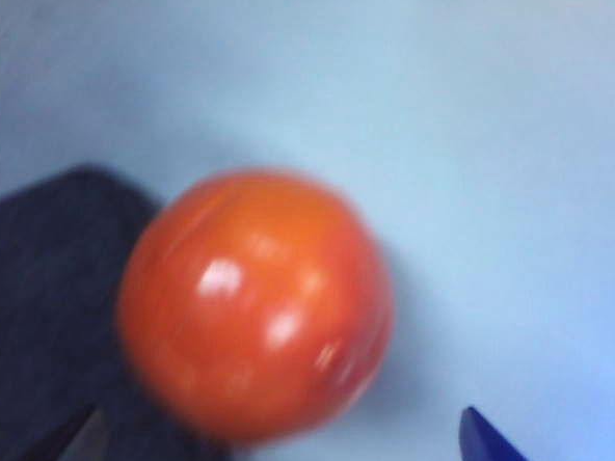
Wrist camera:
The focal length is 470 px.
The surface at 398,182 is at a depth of 0.186 metres.
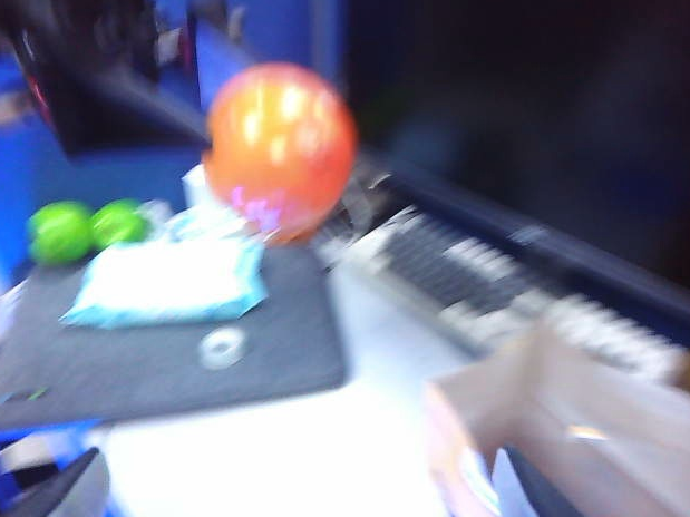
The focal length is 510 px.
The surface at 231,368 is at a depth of 0.611 metres.
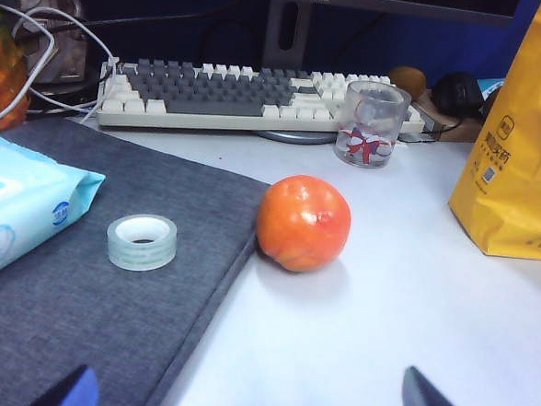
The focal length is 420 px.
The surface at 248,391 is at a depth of 0.251 metres.
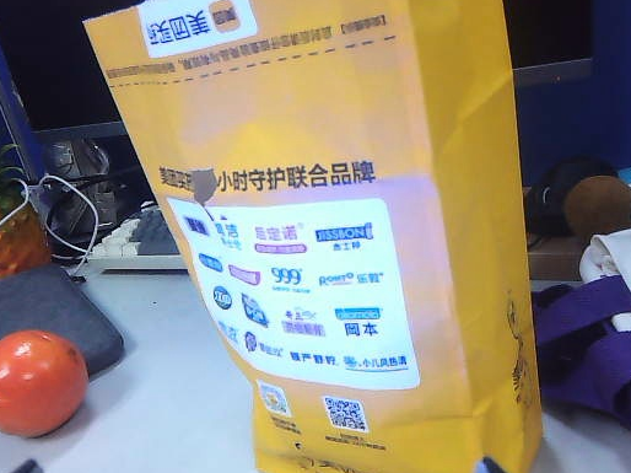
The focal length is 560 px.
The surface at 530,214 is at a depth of 0.539 metres.
